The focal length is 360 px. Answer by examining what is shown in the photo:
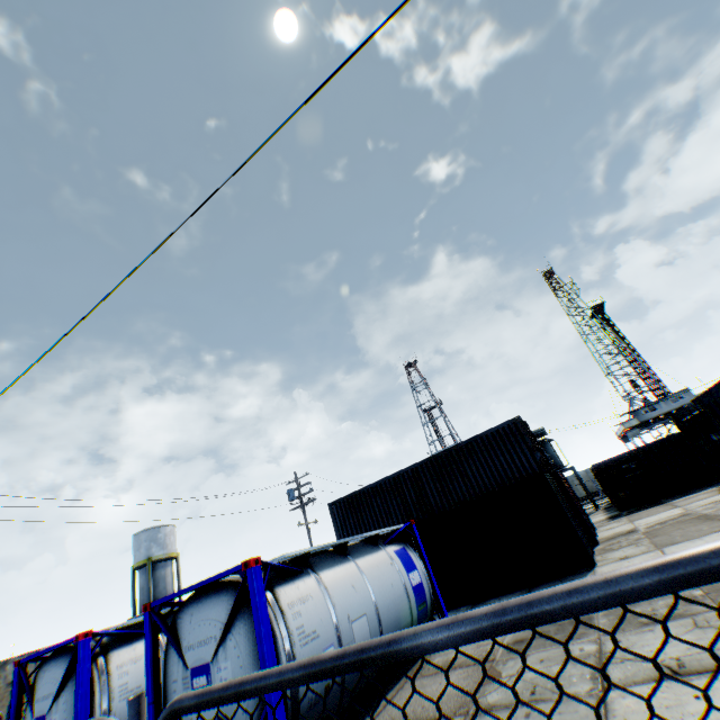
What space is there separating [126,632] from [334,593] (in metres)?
5.44

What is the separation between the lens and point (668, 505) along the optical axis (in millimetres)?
17797

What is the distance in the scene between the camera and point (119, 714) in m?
7.55

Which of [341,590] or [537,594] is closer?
[537,594]

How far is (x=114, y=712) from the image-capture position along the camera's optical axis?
749 centimetres

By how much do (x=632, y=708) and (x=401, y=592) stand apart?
5572mm

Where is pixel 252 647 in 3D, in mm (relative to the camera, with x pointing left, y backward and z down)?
(1682, -5637, 4501)

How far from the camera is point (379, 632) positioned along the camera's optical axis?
771 cm

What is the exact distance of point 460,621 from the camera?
97 centimetres

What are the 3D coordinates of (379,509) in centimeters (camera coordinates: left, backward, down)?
(-110, -2012, 833)

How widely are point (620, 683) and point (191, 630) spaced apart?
21.5ft

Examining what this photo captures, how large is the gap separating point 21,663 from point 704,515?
20650mm

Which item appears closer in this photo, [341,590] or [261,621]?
[261,621]

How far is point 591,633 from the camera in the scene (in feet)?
21.6

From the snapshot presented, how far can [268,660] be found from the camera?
532 centimetres

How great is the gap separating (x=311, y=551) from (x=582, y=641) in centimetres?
542

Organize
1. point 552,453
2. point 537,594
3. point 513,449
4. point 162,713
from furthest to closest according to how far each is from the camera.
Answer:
point 552,453 → point 513,449 → point 162,713 → point 537,594

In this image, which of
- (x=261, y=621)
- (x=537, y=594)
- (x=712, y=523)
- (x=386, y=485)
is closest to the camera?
(x=537, y=594)

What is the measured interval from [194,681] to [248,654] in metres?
1.16

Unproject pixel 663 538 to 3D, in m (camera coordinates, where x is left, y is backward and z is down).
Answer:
(-9.84, -11.69, 5.79)

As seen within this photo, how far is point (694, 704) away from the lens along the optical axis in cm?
388

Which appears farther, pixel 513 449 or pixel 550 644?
pixel 513 449

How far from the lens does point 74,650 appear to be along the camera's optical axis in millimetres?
7660
